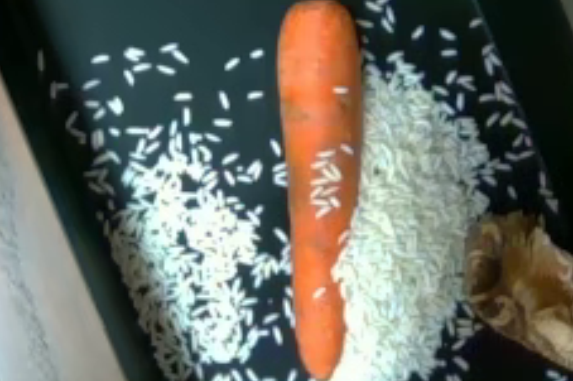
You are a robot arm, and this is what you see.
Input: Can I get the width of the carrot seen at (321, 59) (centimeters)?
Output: Around 2.4 cm.
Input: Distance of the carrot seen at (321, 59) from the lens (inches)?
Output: Around 11.4 in.
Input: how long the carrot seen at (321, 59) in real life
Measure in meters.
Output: Around 0.133 m.
